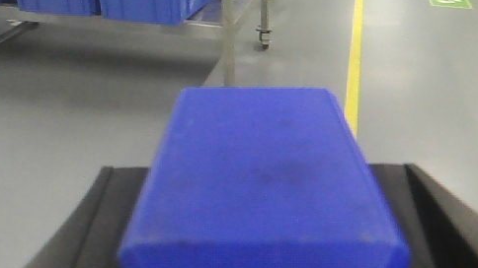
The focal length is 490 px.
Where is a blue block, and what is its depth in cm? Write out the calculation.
Location: (262, 220)
Edges: (137, 203), (386, 203)
Size in the image = 386 - 137 = 249 px
Real size ≈ 3.9 cm
Depth = focal length * real size / size in the image = 490 * 3.9 / 249 = 7.7 cm
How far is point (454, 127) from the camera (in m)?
1.86
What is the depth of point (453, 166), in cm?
165.5
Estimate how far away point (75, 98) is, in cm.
205.2
